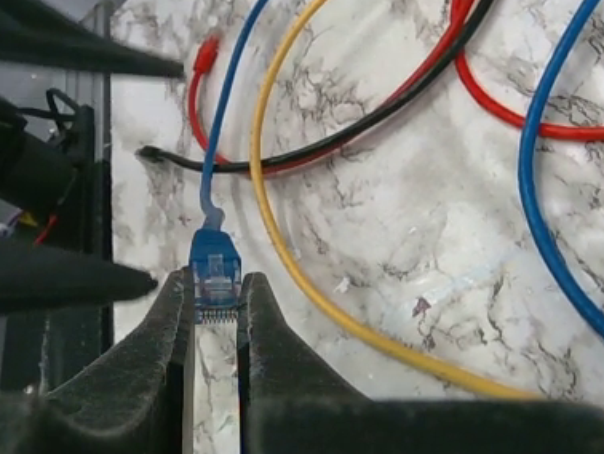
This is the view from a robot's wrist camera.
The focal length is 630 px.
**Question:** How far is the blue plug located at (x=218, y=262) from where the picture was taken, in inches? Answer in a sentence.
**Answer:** The blue plug located at (x=218, y=262) has a depth from the camera of 6 inches.

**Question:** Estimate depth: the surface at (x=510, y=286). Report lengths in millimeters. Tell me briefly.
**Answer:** The depth of the surface at (x=510, y=286) is 260 millimeters.

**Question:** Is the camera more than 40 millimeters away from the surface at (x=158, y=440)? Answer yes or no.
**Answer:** Yes.

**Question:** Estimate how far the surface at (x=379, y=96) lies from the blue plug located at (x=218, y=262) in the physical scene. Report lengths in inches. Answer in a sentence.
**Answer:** The blue plug located at (x=218, y=262) and the surface at (x=379, y=96) sit about 9 inches from each other.

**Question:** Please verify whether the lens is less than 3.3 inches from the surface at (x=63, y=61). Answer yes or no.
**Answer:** No.

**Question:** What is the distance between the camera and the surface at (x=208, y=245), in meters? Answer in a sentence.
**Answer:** The surface at (x=208, y=245) appears at a camera distance of 0.17 meters.

